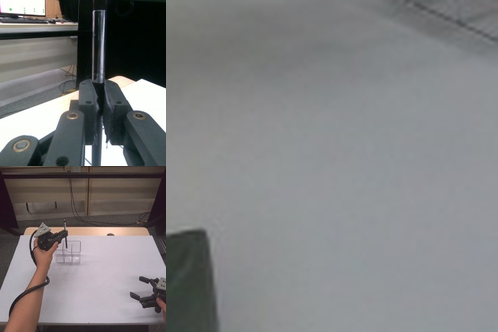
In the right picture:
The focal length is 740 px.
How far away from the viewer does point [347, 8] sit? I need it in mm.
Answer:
Maybe 450 millimeters.
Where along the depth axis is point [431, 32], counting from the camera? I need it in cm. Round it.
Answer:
About 40 centimeters from the camera.
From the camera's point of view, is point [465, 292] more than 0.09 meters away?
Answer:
yes
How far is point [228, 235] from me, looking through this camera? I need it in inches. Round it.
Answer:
It's 11 inches away.
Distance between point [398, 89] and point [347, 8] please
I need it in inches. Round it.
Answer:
roughly 5 inches
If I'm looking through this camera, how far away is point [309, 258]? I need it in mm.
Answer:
Looks like 247 millimeters.
